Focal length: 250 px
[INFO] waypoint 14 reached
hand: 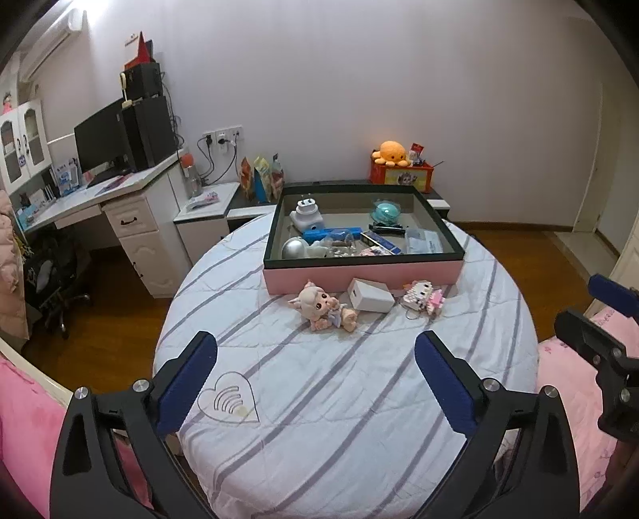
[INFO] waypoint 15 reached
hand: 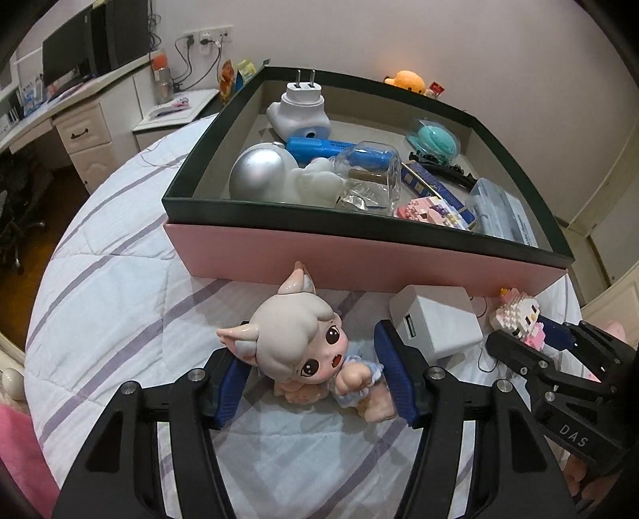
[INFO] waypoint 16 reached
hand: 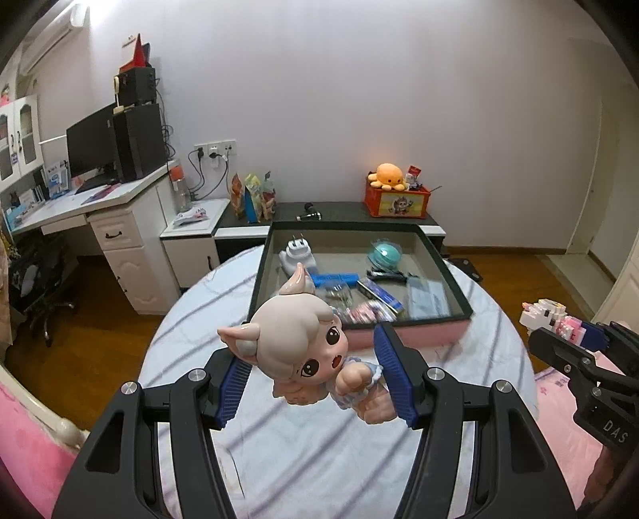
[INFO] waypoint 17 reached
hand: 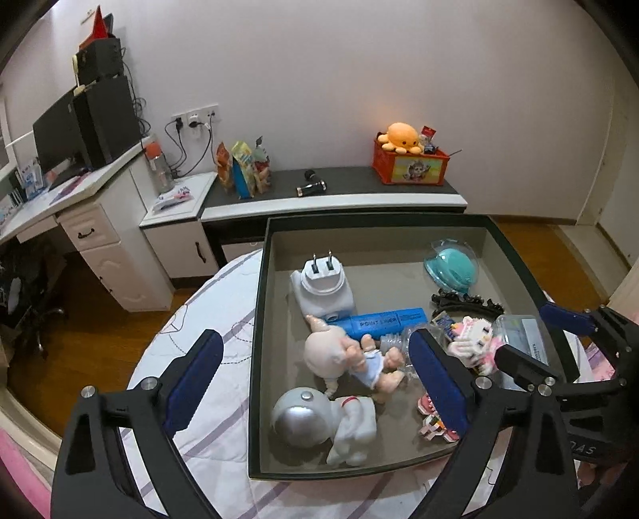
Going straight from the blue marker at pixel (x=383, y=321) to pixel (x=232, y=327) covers one hundred forty-two millimetres.
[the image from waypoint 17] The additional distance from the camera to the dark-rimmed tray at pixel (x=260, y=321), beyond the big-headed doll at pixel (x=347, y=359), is twenty-four millimetres.
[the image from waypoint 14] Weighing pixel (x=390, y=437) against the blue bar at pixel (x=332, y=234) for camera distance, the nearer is pixel (x=390, y=437).
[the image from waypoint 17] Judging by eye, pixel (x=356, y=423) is one hundred twenty-one millimetres from the camera.
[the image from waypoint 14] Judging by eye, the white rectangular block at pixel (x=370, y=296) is two hundred eighty-eight millimetres from the camera.
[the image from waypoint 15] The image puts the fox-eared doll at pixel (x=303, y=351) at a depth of eighty-three millimetres.
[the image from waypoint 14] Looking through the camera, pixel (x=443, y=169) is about one thousand three hundred ninety-one millimetres away.
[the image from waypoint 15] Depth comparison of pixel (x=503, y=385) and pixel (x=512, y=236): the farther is pixel (x=512, y=236).
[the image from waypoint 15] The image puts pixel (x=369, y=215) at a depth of ninety-two millimetres.
